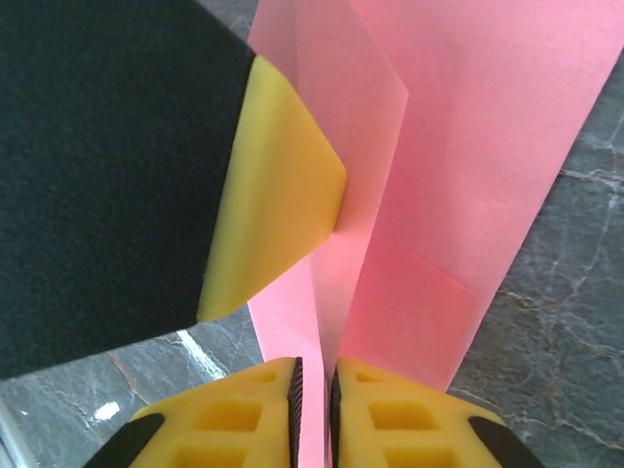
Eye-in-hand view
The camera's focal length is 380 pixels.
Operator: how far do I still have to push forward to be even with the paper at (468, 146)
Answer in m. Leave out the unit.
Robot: 0.018
